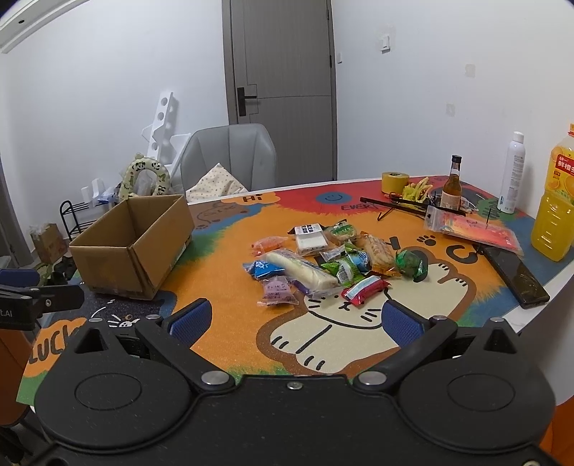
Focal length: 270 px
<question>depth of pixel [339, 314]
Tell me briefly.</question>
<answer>About 34.4 centimeters from the camera.</answer>
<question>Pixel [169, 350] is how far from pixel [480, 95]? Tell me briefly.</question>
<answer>Just about 107.3 centimeters.</answer>
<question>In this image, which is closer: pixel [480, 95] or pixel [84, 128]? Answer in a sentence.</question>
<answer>The closer one is pixel [480, 95].</answer>
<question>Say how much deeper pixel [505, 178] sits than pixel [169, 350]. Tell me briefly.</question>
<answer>Close to 50.7 centimeters.</answer>
